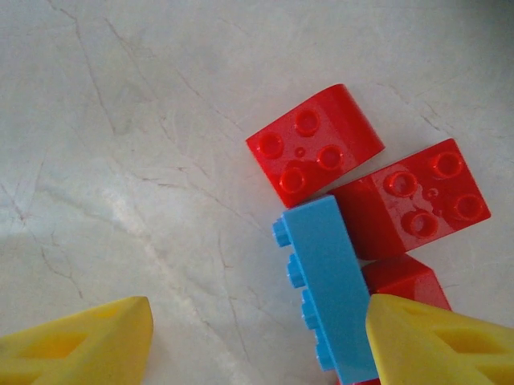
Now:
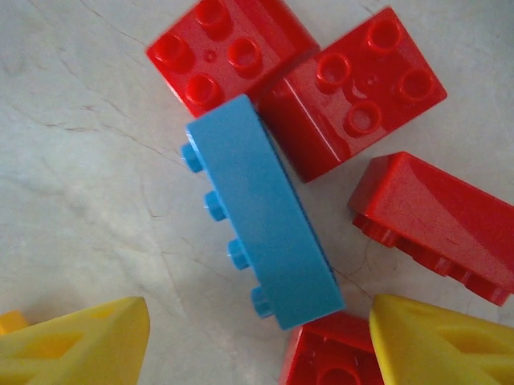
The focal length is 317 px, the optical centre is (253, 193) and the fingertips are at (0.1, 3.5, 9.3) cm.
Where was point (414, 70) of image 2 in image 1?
[468, 196]
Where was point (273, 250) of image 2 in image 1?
[341, 318]
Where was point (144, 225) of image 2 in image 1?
[217, 273]
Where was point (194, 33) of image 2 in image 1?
[290, 133]
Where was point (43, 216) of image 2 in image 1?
[129, 254]
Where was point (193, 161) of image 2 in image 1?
[282, 237]
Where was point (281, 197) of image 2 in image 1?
[352, 277]
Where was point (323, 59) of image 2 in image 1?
[395, 174]
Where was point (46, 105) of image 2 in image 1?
[144, 162]
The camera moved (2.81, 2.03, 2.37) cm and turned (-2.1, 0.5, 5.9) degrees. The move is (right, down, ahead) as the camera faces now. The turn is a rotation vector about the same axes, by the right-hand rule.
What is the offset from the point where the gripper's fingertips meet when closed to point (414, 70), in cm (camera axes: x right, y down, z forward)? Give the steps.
Same point in image 1: (468, 196)
Lens distortion: small
With the camera's turn undone = (468, 196) rotated by (2.1, -0.5, -5.9) degrees = (463, 163)
Disparity in y = 163 - 70 = 93 px
Pixels from centre = 163 - 193 = -30 px
Depth = (focal length * move down - pixels from centre * move ahead) / disparity = (317 * 2.03 - (-30) * 2.37) / 93 = (643.51 - (-71.1)) / 93 = 714.61 / 93 = 7.7 cm
Right of the camera = (x - centre x) * depth / focal length = (414 - 253) * 7.7 / 317 = 3.9 cm
Down from the camera = (y - centre y) * depth / focal length = (70 - 193) * 7.7 / 317 = -3.0 cm
Offset = (right, down, depth) - fingertips = (3.9, -3.0, 7.7) - (0.1, 3.5, 9.3) = (3.8, -6.5, -1.6) cm
If I closed now, would that point be between the fingertips? no
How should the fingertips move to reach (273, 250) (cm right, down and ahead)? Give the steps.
Same point in image 1: (341, 318)
Lens distortion: small
With the camera's turn undone = (341, 318) rotated by (2.1, -0.5, -5.9) degrees = (348, 295)
Disparity in x = 348 - 273 = 75 px
Pixels from centre = 348 - 253 = 95 px
Depth = (focal length * move right - pixels from centre * move ahead) / disparity = (317 * 2.81 - 95 * 2.37) / 75 = (890.77 - 225.15) / 75 = 665.62 / 75 = 8.9 cm
Right of the camera = (x - centre x) * depth / focal length = (273 - 253) * 8.9 / 317 = 0.6 cm
Down from the camera = (y - centre y) * depth / focal length = (250 - 193) * 8.9 / 317 = 1.6 cm
Offset = (right, down, depth) - fingertips = (0.6, 1.6, 8.9) - (0.1, 3.5, 9.3) = (0.5, -1.9, -0.4) cm
If I closed now, would that point be between the fingertips? no
